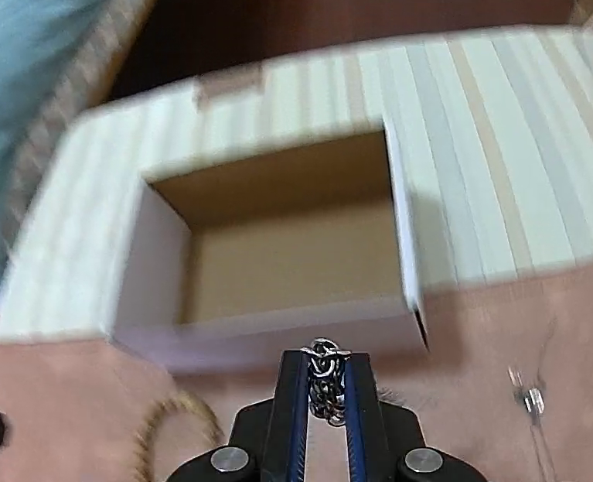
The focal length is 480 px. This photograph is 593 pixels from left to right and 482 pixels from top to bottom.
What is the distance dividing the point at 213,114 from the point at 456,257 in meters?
0.275

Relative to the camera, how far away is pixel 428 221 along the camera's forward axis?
311 mm

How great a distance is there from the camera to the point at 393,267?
0.301m

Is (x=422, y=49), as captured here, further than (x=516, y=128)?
Yes

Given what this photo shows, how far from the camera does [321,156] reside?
30.2 cm

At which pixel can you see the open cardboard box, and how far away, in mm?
(282, 276), 326 mm

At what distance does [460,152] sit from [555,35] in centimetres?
17.2

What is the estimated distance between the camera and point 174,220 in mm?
352

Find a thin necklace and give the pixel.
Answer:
[537, 408]

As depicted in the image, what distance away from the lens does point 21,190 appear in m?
0.546

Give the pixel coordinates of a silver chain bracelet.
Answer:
(326, 390)

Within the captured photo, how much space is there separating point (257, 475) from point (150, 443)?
262mm

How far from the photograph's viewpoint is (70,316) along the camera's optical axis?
0.380 metres

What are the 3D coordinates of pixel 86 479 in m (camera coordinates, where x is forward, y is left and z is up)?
(0.296, 0.157, -0.174)

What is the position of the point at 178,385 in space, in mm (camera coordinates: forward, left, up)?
(313, 82, -99)

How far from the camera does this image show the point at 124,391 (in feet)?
1.063

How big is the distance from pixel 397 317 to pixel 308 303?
3.64 inches

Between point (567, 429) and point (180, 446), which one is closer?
point (567, 429)

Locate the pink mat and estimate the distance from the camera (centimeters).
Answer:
(81,415), 32.5 centimeters

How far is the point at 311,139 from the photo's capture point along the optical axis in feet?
0.950

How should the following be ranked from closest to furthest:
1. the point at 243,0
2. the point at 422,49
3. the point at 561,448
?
the point at 561,448
the point at 422,49
the point at 243,0
